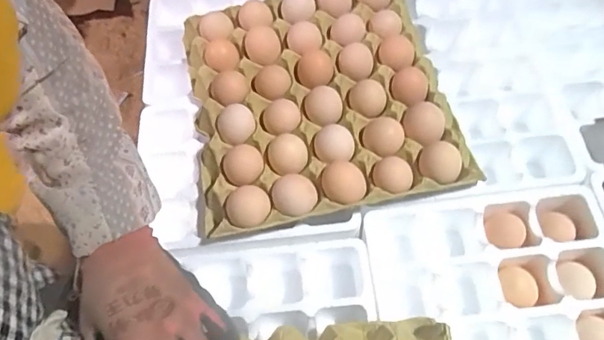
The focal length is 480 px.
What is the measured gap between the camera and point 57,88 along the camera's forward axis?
14.01 inches

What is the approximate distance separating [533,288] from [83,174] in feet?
1.428

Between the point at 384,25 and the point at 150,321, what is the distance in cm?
41.0

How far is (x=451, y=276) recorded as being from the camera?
0.522 metres

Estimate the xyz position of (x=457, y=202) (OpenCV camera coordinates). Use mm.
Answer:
(164, 35, 497)

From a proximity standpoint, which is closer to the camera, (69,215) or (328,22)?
(69,215)

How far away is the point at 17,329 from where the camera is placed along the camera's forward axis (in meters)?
0.249

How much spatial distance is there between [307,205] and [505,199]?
0.692 ft

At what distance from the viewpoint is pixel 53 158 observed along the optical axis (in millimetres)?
363

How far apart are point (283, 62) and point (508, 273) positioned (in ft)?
1.089

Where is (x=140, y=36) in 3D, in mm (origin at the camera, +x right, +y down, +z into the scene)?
(-608, -502, 1821)

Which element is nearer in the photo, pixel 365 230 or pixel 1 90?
pixel 1 90

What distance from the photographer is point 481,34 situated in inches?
23.49

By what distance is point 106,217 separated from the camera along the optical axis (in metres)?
0.361

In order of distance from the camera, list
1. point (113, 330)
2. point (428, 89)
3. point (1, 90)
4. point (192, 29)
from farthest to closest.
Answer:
point (192, 29)
point (428, 89)
point (113, 330)
point (1, 90)

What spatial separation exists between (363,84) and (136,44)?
59.64 inches

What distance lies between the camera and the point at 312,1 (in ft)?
1.880

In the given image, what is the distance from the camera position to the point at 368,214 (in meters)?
0.498

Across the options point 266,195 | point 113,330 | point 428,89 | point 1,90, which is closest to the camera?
point 1,90

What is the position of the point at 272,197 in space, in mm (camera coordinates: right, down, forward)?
(-29, 27, 466)

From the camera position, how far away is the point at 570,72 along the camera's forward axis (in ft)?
1.848

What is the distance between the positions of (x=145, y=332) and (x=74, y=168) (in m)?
0.133
